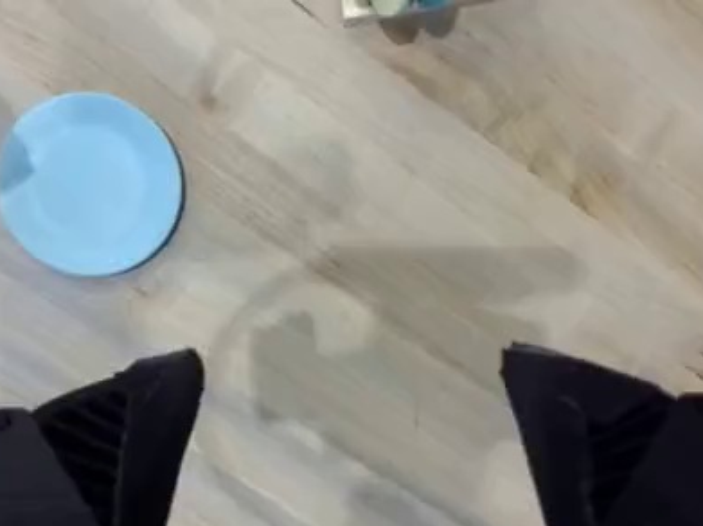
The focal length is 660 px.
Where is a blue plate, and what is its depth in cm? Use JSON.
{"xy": [90, 178], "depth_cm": 41.7}
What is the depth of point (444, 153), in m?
0.432
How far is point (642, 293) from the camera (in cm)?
44.9
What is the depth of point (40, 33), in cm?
41.1
